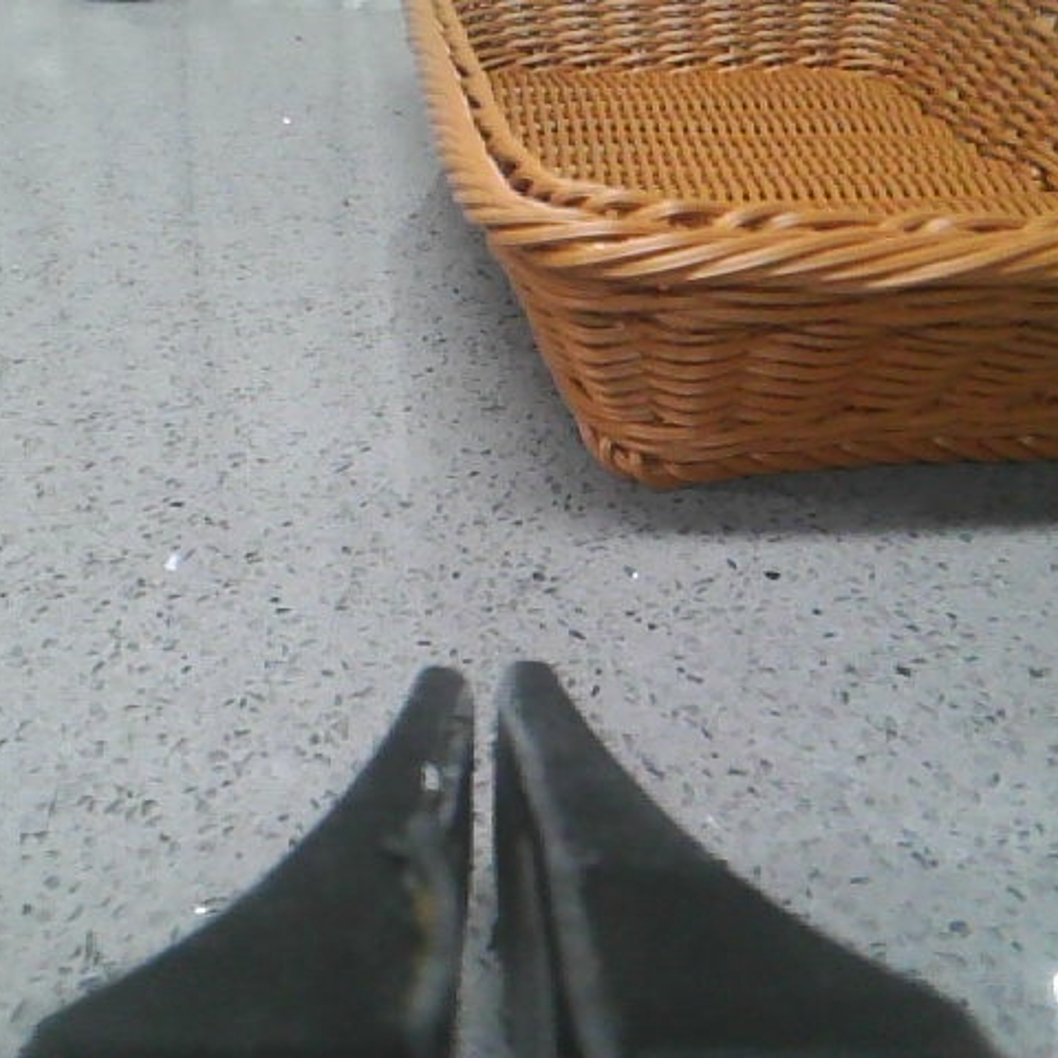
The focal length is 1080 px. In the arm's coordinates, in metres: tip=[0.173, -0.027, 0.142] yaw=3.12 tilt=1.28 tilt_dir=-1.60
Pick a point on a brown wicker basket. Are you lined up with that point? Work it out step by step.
Brown wicker basket: at (801, 236)
Spot straight below the gripper: (454, 984)
Offset right in the image ≈ 0.047 m
Offset up in the image ≈ 0.086 m
Image right, in the arm's axes = (cos(yaw), sin(yaw)) = (cos(3.12), sin(3.12)) = (-1.000, 0.022)
Image up, in the arm's axes = (-sin(yaw), cos(yaw)) = (-0.022, -1.000)
Move = offset right * image right + offset up * image up = 0.047 * (-1.000, 0.022) + 0.086 * (-0.022, -1.000) = (-0.049, -0.085) m
Target = tip + move = (0.173, -0.027) + (-0.049, -0.085) = (0.124, -0.112) m
Length of the move = sqrt((-0.049)^2 + (-0.085)^2) = 0.098 m
Lined up (within 0.02 m)? 0.098 >= 0.02, so no
